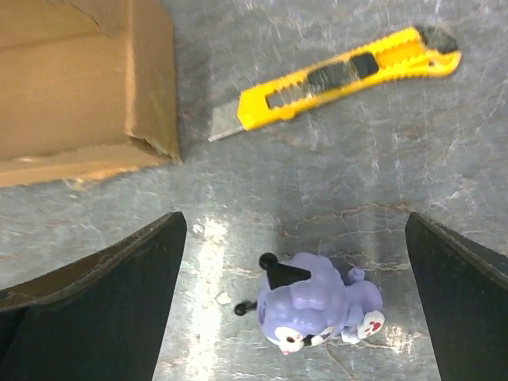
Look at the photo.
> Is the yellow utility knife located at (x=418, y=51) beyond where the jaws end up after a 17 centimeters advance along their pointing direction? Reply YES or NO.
NO
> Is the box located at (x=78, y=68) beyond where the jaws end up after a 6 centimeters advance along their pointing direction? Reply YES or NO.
YES
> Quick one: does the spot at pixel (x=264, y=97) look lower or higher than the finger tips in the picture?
higher
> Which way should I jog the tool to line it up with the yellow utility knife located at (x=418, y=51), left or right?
right
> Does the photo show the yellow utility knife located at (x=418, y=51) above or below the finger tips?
above
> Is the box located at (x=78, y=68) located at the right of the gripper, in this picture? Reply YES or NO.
NO
